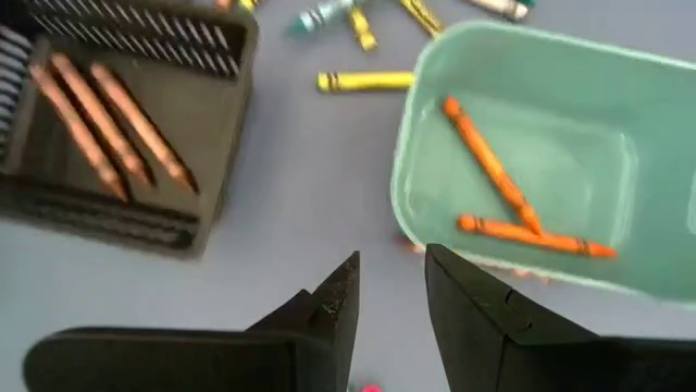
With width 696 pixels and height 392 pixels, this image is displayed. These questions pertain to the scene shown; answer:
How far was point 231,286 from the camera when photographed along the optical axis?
0.203m

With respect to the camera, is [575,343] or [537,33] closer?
[575,343]

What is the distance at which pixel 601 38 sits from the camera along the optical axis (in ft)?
0.704

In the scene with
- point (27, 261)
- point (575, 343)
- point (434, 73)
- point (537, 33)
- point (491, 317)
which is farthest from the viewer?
point (27, 261)

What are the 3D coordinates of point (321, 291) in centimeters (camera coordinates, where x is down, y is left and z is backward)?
(1.9, 0.6, -7.4)

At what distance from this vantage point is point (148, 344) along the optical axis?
36mm

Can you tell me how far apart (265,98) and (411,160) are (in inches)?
3.69

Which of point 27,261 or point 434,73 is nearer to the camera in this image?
point 434,73

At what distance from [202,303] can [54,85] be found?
15.0cm

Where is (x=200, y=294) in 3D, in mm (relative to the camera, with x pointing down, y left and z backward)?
(55, 87, -202)

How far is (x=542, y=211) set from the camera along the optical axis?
0.669ft

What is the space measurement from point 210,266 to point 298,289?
5.3cm

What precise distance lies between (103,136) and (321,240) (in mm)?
140

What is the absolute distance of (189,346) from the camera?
35 mm

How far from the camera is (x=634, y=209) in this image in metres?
0.199

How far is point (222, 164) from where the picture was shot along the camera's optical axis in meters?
0.155

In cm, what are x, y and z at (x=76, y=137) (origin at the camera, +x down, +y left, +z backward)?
(-3.5, 15.4, -19.6)

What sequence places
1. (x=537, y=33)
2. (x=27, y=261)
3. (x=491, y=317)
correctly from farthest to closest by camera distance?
(x=27, y=261) > (x=537, y=33) > (x=491, y=317)

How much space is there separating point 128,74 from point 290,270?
0.491 feet

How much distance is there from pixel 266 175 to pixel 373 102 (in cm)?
7.6

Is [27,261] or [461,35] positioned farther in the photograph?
[27,261]

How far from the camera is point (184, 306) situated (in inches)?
7.95

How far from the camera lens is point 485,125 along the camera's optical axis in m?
0.206
